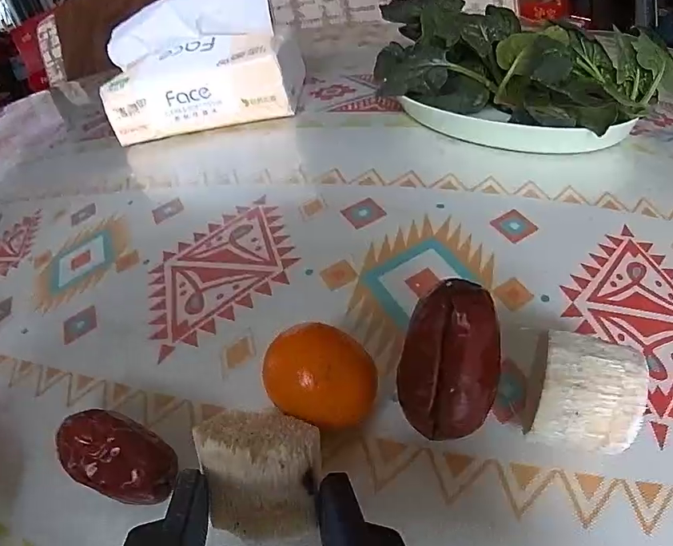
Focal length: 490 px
- In this picture, how far from the camera is the point at x=181, y=526? Reply in plain English.
- Estimated at 8cm.
- In this picture, how far from the camera is the point at x=387, y=132? Reply in plain English.
- Estimated at 30cm.
- In this picture, how far from the camera is the point at x=627, y=109? Reply in plain English.
- Estimated at 23cm.
